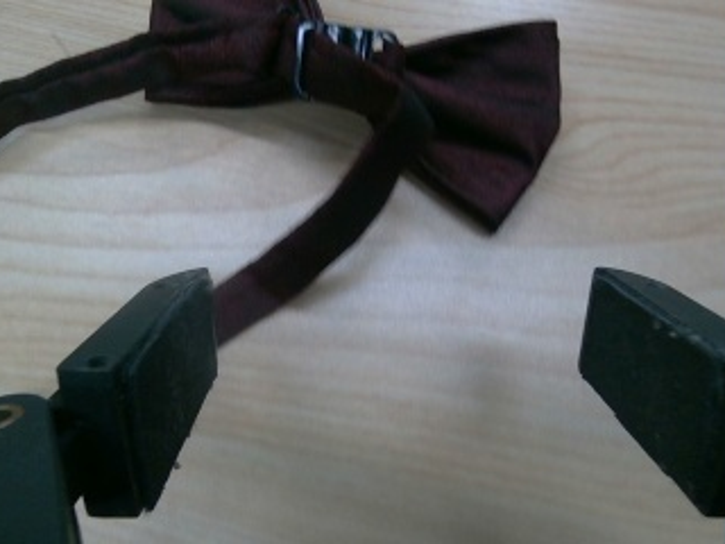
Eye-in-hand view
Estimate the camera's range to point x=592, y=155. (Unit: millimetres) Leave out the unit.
145

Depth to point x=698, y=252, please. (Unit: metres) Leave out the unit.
0.138

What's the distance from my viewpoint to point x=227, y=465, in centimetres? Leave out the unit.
12.5

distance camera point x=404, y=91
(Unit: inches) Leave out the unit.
5.1

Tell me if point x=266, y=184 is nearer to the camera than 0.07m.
Nope.

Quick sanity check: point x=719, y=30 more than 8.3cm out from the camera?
Yep.

